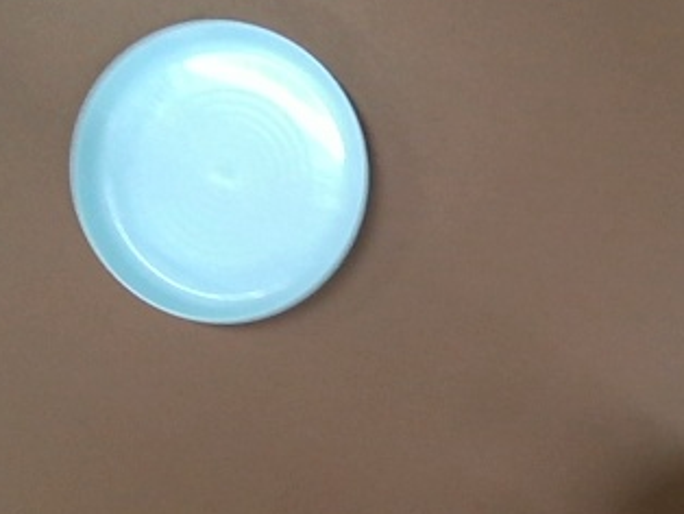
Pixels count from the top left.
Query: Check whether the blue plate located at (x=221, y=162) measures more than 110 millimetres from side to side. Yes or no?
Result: Yes.
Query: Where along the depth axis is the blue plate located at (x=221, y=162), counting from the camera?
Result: That's 53.4 centimetres.
